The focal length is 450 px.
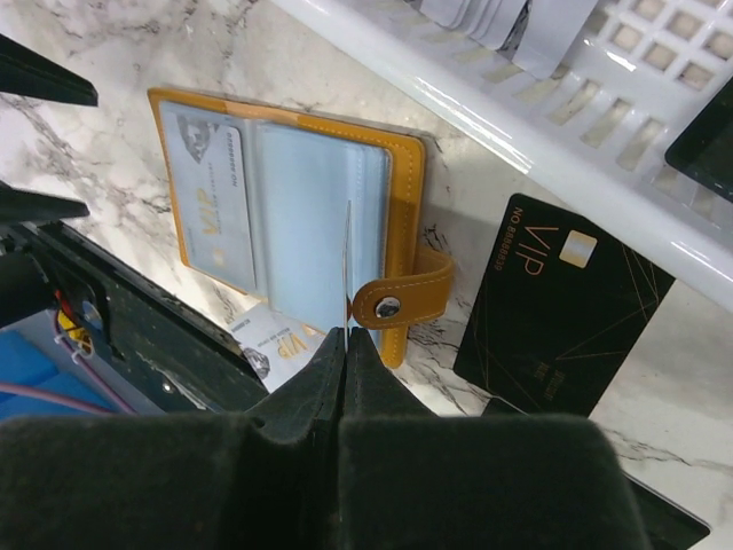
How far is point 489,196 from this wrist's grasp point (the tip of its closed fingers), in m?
0.067

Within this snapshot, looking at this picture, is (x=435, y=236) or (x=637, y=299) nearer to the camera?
(x=637, y=299)

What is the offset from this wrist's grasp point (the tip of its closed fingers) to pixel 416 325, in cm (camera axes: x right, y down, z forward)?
(2.7, 0.2, 4.8)

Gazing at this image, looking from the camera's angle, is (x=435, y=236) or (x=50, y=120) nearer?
(x=435, y=236)

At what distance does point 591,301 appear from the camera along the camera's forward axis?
0.148 meters

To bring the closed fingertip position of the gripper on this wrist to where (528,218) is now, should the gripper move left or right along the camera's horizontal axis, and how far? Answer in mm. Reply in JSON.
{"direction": "right", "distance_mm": 59}

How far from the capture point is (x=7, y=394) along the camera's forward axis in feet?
1.662

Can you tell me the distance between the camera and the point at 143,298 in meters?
0.360

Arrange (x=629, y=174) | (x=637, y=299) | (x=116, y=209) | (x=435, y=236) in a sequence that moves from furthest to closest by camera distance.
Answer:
(x=116, y=209) → (x=435, y=236) → (x=637, y=299) → (x=629, y=174)

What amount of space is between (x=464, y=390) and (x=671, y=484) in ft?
0.263

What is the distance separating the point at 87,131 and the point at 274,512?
0.325m

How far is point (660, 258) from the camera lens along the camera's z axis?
0.093m

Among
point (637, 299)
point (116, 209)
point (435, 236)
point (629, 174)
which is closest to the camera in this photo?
point (629, 174)

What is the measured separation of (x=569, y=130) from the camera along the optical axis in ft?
0.346

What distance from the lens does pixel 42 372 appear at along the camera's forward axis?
554 millimetres

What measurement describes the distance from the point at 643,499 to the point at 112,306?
1.319ft

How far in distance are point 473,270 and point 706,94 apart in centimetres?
8.5

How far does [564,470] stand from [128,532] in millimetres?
29

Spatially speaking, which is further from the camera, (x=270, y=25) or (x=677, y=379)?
(x=270, y=25)

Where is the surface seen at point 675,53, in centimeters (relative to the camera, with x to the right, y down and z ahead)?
(7.5, -5.5, 10.9)

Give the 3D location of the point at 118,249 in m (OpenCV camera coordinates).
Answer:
(-0.191, -0.021, 0.339)

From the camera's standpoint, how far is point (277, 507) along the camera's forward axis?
0.048 m

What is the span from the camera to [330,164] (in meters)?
0.174

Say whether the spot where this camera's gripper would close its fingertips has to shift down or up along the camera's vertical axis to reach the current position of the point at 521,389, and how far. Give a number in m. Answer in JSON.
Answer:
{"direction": "down", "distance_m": 0.025}

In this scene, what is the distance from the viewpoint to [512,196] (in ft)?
0.488

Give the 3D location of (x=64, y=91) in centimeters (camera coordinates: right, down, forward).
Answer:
(-11.6, -7.1, 16.9)

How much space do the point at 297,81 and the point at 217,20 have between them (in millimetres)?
49
